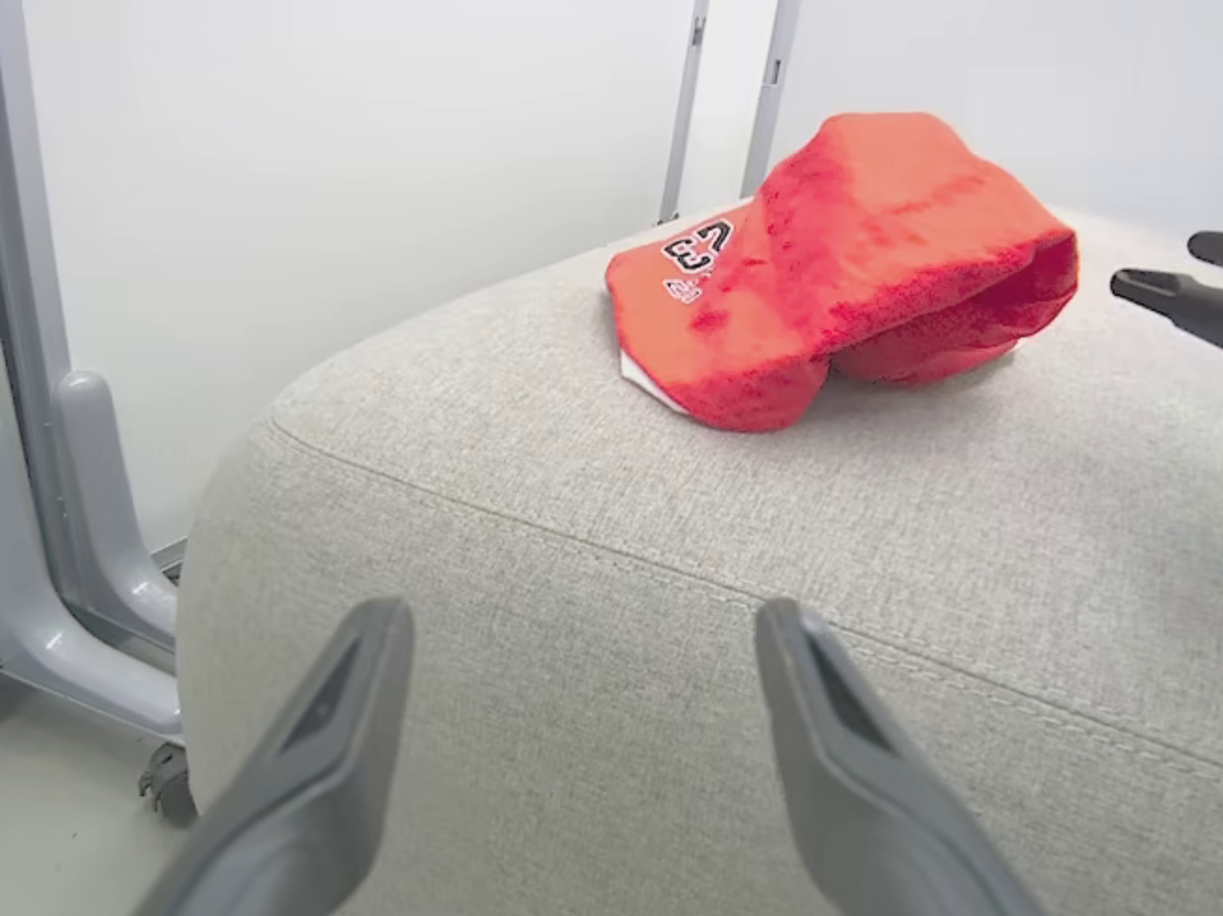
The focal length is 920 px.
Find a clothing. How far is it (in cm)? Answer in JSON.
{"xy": [869, 235], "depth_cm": 31.5}
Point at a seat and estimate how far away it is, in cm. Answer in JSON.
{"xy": [1094, 665], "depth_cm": 26.4}
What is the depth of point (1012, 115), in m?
1.18
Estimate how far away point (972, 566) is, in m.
0.29
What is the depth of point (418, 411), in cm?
36.0
